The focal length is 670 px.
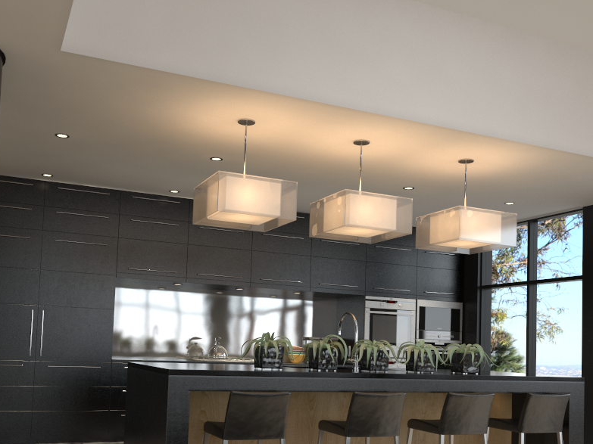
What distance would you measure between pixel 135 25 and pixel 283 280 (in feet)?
13.1

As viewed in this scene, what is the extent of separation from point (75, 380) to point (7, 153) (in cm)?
220

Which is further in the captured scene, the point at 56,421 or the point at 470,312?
the point at 470,312

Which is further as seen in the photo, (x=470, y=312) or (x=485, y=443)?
(x=470, y=312)

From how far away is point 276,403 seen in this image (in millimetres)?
3712

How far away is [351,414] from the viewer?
12.9ft

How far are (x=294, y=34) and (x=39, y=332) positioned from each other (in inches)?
149

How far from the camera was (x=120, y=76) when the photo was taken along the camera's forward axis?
13.0ft

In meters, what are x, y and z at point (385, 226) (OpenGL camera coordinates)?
(0.61, -0.04, -4.68)

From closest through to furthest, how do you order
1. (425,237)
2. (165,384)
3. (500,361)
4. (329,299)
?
(165,384) → (425,237) → (500,361) → (329,299)

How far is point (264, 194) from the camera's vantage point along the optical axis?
433 centimetres

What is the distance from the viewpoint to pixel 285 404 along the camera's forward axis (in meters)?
3.75

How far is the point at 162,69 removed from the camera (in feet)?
12.7

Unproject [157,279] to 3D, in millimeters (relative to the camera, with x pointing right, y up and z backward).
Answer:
(-1414, -585, -6770)

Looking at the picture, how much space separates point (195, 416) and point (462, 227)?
236cm

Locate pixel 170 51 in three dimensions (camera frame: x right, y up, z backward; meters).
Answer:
(-0.71, 0.95, -3.91)

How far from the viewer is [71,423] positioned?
618cm

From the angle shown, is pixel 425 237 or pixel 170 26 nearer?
pixel 170 26

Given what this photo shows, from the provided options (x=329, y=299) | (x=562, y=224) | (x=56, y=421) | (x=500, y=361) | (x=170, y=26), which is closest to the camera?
(x=170, y=26)

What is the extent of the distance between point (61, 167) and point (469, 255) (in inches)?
195

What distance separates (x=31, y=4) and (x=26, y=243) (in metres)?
3.60

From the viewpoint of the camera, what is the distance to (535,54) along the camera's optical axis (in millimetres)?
5115

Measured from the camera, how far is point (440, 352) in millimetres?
8066
